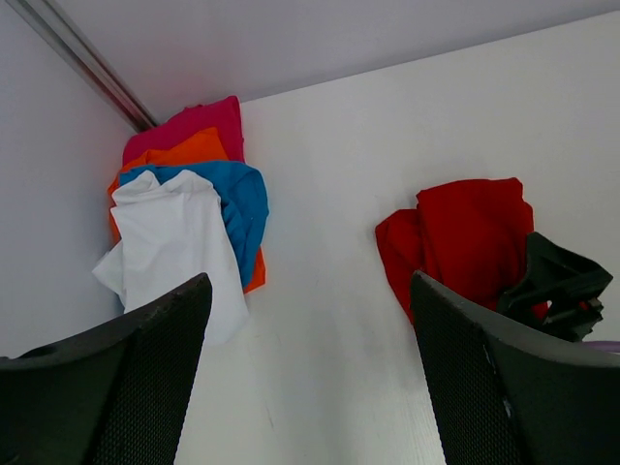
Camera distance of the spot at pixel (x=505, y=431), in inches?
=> About 3.0 inches from the camera.
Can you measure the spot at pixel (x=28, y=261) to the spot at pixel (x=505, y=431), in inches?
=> Estimated: 17.5 inches.
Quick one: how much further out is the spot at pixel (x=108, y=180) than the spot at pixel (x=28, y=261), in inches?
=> by 6.4 inches
